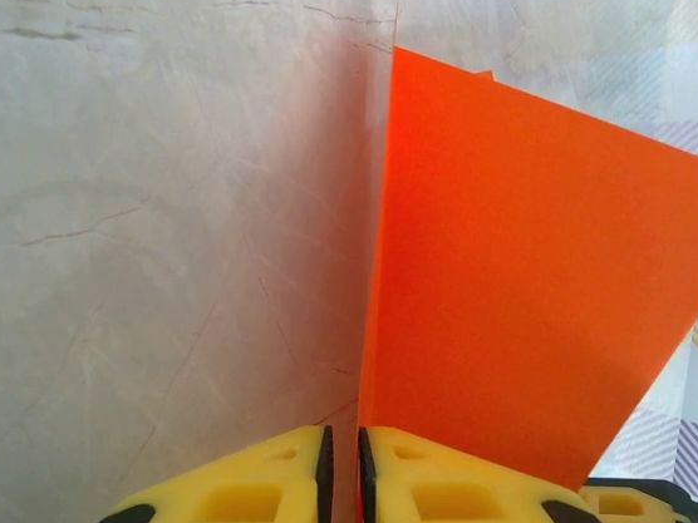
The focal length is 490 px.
The surface at (x=72, y=344) sits 0.072 m from the camera.
Measured from the camera, the farther of the surface at (x=104, y=295) and the surface at (x=465, y=253) is the surface at (x=465, y=253).
The z-distance from the camera to the surface at (x=195, y=464) is 0.090 m.
A string stretched from the surface at (x=195, y=464) to the surface at (x=67, y=105) would measure 0.064 m.
Seen from the camera, of the surface at (x=67, y=105) and the surface at (x=394, y=236) the further one is the surface at (x=394, y=236).
The range from the camera to the surface at (x=496, y=279) is 0.109 m.
